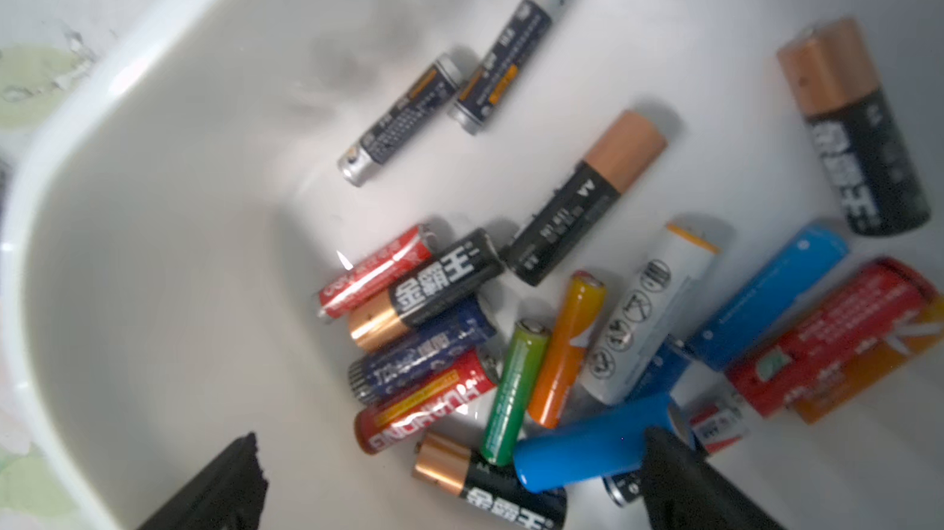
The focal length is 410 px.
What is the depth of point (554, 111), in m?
0.112
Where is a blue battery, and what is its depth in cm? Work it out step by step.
Position in the image: (814, 252)
Opposite edges: (751, 279), (784, 312)
Size in pixels = √((784 − 751)² + (312 − 279)²) = 47 px
Actual size ≈ 1.2 cm
Depth = focal length × actual size / size in pixels = 410 × 1.2 / 47 = 10.5 cm
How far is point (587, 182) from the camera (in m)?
0.109
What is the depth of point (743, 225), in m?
0.109
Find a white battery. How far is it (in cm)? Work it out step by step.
Position in the image: (642, 322)
Opposite edges: (594, 397), (695, 235)
Size in pixels = √((695 − 594)² + (397 − 235)²) = 191 px
Actual size ≈ 5.2 cm
Depth = focal length × actual size / size in pixels = 410 × 5.2 / 191 = 11.2 cm
